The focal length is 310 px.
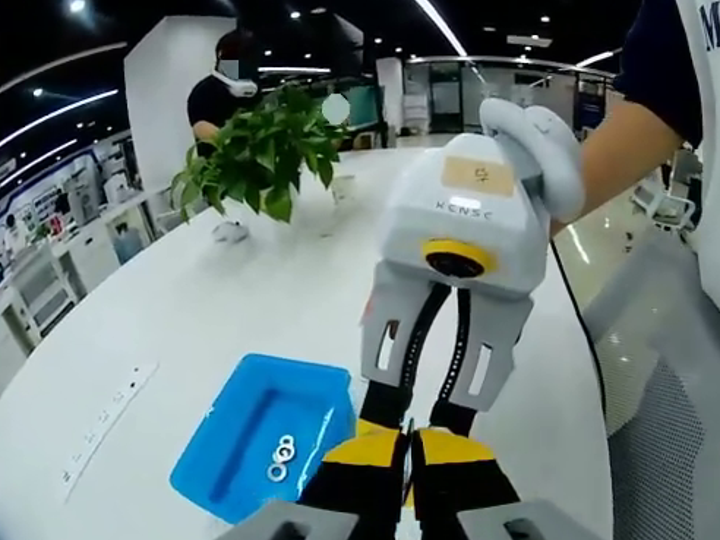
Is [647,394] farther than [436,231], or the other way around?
[647,394]

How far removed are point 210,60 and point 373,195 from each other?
10.631ft

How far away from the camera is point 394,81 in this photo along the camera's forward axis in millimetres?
5741

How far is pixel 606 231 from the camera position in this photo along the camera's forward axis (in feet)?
6.916

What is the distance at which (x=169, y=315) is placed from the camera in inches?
19.63

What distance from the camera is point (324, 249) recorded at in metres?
0.619

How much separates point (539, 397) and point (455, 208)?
0.264 metres

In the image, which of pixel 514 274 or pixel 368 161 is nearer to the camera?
pixel 514 274

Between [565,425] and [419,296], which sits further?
[565,425]

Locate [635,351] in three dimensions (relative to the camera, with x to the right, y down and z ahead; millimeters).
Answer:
(331, 95, 253)

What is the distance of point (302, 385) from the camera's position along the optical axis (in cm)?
30.2

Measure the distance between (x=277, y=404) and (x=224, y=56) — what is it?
5.270 feet

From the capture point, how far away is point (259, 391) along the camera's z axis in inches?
12.32

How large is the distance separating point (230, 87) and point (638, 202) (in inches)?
107.67

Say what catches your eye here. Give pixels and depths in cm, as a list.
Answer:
- container (261, 436): 27.0 cm
- potted plant (261, 157): 51.2 cm

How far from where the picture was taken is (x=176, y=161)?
2.681 metres

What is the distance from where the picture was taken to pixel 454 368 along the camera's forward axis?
0.145 meters

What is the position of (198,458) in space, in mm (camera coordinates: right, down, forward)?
(-155, 164, 214)
